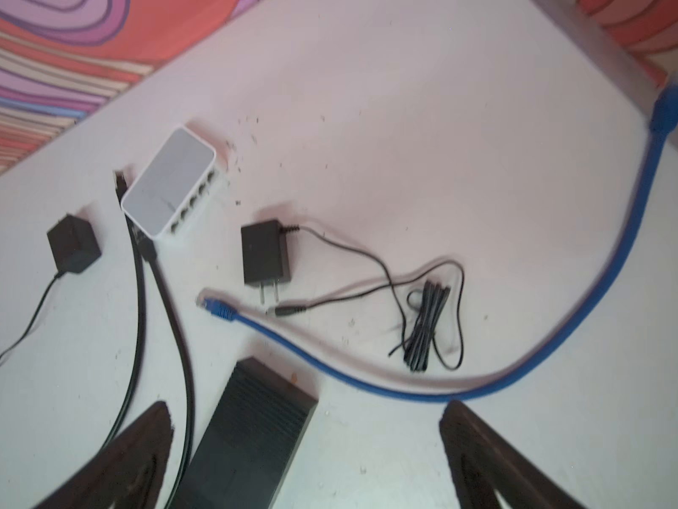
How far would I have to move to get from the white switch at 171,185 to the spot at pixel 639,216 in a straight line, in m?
I get 0.375 meters.
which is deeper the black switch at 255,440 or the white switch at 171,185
The white switch sits farther back.
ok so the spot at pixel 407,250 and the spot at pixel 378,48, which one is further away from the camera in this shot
I'd go with the spot at pixel 378,48.
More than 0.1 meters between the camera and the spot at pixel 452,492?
Yes.
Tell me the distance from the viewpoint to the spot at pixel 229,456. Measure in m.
The depth is 0.199 meters.
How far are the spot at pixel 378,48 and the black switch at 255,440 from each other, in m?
Looks like 0.345 meters.
